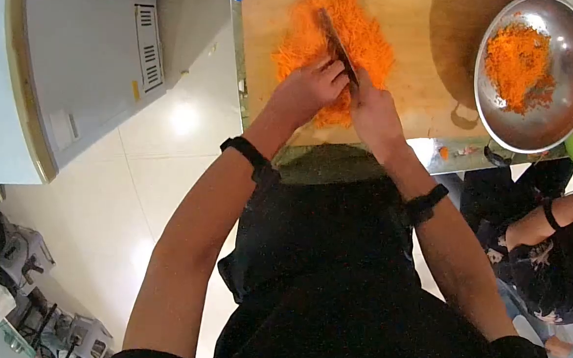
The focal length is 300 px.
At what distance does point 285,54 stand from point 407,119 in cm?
29.8

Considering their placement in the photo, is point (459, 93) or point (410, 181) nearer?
point (410, 181)

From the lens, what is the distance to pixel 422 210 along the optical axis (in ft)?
1.320

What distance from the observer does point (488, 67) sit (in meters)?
0.522

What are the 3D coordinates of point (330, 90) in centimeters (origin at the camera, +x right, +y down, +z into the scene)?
(6.8, -13.7, 45.0)

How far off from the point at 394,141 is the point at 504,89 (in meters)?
0.376

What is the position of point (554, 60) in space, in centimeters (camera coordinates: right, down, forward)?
(64.7, -26.5, 46.7)

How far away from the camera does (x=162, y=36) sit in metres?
1.176

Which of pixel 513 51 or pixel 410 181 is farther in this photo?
pixel 513 51

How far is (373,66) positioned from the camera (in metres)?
0.527

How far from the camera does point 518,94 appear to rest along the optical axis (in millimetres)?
534

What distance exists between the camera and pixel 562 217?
53.4cm

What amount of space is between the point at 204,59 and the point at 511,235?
1381 mm

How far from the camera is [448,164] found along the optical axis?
652 mm

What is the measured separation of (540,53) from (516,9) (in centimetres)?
13.7

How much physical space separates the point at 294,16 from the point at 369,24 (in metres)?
0.144

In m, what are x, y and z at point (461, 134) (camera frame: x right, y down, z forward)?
(0.412, -0.096, 0.618)

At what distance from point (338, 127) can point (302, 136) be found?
0.076m

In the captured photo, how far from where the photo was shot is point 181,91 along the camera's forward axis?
1302 mm

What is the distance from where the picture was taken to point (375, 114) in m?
0.446
